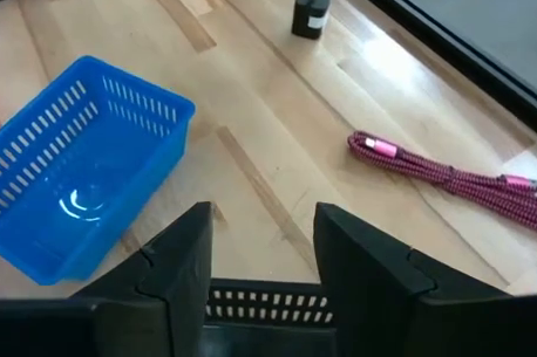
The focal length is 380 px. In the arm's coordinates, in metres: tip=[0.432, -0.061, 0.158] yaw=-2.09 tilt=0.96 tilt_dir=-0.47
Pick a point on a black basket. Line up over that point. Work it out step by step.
Black basket: at (271, 318)
Spot straight below the gripper: (269, 327)
Offset right in the picture: about 0.002 m
Offset up in the picture: about 0.004 m
Picture right, in the arm's axes = (cos(yaw), sin(yaw)) = (cos(-2.09), sin(-2.09)) = (-0.496, -0.868)
Picture up, in the arm's axes = (-sin(yaw), cos(yaw)) = (0.868, -0.496)
Move = offset right * picture right + offset up * picture up = 0.002 * (-0.496, -0.868) + 0.004 * (0.868, -0.496) = (0.002, -0.004) m
Target = tip + move = (0.432, -0.061) + (0.002, -0.004) = (0.434, -0.065) m
Distance to move = sqrt(0.002^2 + (-0.004)^2) = 0.004 m
Lined up before moving (within 0.02 m)? 0.004 < 0.02, so yes
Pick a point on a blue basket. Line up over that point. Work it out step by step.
Blue basket: at (46, 194)
Spot straight below the gripper: (269, 327)
Offset right in the picture: about -0.172 m
Offset up in the picture: about 0.100 m
Picture right, in the arm's axes = (cos(yaw), sin(yaw)) = (cos(-2.09), sin(-2.09)) = (-0.496, -0.868)
Picture up, in the arm's axes = (-sin(yaw), cos(yaw)) = (0.868, -0.496)
Move = offset right * picture right + offset up * picture up = -0.172 * (-0.496, -0.868) + 0.100 * (0.868, -0.496) = (0.172, 0.100) m
Target = tip + move = (0.432, -0.061) + (0.172, 0.100) = (0.604, 0.039) m
Distance to move = sqrt(0.172^2 + 0.100^2) = 0.199 m
Lined up before moving (within 0.02 m)? 0.199 >= 0.02, so no
